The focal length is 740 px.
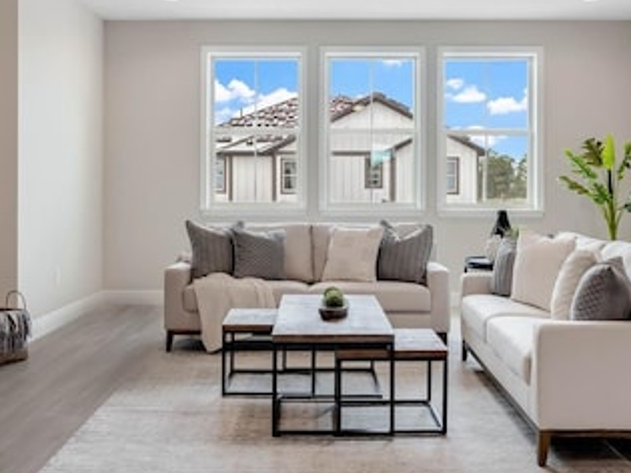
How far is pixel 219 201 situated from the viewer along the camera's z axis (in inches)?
302

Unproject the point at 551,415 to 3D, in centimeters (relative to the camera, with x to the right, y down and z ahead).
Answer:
(100, 75, 316)

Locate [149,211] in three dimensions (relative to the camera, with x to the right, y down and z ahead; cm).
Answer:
(-171, -26, 757)

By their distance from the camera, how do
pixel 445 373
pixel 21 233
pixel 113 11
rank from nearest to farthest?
pixel 445 373
pixel 21 233
pixel 113 11

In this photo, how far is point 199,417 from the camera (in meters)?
3.82

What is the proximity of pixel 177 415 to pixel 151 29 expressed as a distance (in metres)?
4.83

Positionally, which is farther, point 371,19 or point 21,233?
point 371,19

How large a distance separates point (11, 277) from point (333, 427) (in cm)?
309

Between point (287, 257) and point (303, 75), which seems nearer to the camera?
point (287, 257)

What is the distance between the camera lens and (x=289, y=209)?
764 centimetres

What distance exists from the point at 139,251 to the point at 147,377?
10.3 feet

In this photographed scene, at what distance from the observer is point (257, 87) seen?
25.0 ft

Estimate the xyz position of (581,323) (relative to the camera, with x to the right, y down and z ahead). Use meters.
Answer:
(1.13, 0.37, 3.16)

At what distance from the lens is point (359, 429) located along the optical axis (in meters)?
3.61

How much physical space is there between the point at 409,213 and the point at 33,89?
3.81 m

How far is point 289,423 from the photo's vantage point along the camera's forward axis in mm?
3717

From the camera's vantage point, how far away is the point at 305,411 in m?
3.91

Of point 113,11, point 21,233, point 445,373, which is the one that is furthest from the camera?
point 113,11

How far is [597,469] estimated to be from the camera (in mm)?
3127

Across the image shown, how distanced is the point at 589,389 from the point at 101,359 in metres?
3.30

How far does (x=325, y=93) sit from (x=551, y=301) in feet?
13.5

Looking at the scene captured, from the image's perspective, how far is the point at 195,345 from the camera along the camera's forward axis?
5.62 m

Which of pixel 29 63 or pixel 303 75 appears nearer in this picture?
pixel 29 63
